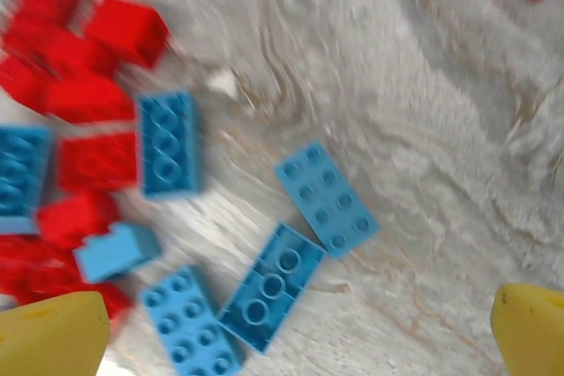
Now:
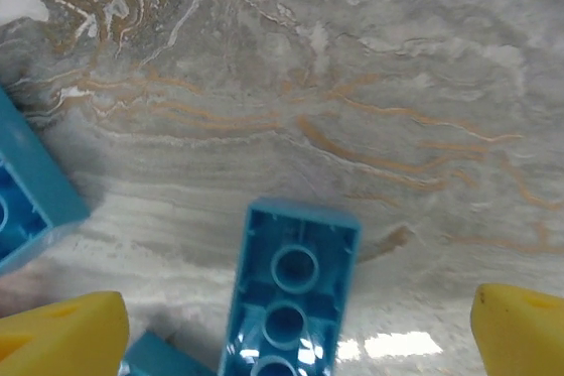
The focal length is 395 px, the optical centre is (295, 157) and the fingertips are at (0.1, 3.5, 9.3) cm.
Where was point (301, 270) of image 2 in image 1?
[290, 266]
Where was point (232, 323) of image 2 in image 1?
[245, 278]
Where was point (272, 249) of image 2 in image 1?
[281, 246]
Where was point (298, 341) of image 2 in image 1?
[274, 299]
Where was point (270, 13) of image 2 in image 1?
[336, 149]
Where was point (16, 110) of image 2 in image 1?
[198, 130]
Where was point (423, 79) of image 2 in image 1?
[392, 217]
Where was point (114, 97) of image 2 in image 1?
[243, 147]
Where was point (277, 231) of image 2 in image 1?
[288, 238]
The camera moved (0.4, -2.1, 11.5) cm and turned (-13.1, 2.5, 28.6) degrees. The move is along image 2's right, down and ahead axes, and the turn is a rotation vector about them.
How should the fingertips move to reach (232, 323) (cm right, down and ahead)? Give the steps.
In image 1: (245, 278)
Lens distortion: small
Without the rotation = (245, 278) rotated by (13.1, -2.5, -28.6) degrees = (271, 201)
Parallax in y = 201 - 323 = -122 px
Pixels from centre = 201 - 157 = 44 px
Depth = (focal length · move down - pixels from centre · move ahead) / parallax = (395 · (-2.1) - 44 · 11.5) / (-122) = (-829.5 - 506) / (-122) = -1335.5 / (-122) = 10.9 cm
Right of the camera = (x - centre x) · depth / focal length = (232 - 295) · 10.9 / 395 = -1.7 cm
Down from the camera = (y - centre y) · depth / focal length = (323 - 157) · 10.9 / 395 = 4.6 cm
Offset = (right, down, depth) - fingertips = (-1.7, 4.6, 10.9) - (0.1, 3.5, 9.3) = (-1.8, 1.1, 1.6) cm
Would the fingertips close on that exact spot? maybe
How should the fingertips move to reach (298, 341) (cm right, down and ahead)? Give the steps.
In image 1: (274, 299)
Lens distortion: small
Without the rotation = (274, 299) rotated by (13.1, -2.5, -28.6) degrees = (304, 204)
Parallax in y = 204 - 341 = -137 px
Pixels from centre = 204 - 157 = 47 px
Depth = (focal length · move down - pixels from centre · move ahead) / parallax = (395 · (-2.1) - 47 · 11.5) / (-137) = (-829.5 - 540.5) / (-137) = -1370 / (-137) = 10.0 cm
Right of the camera = (x - centre x) · depth / focal length = (298 - 295) · 10.0 / 395 = 0.1 cm
Down from the camera = (y - centre y) · depth / focal length = (341 - 157) · 10.0 / 395 = 4.7 cm
Offset = (right, down, depth) - fingertips = (0.1, 4.7, 10.0) - (0.1, 3.5, 9.3) = (0.0, 1.2, 0.7) cm
Would the fingertips close on that exact spot? maybe
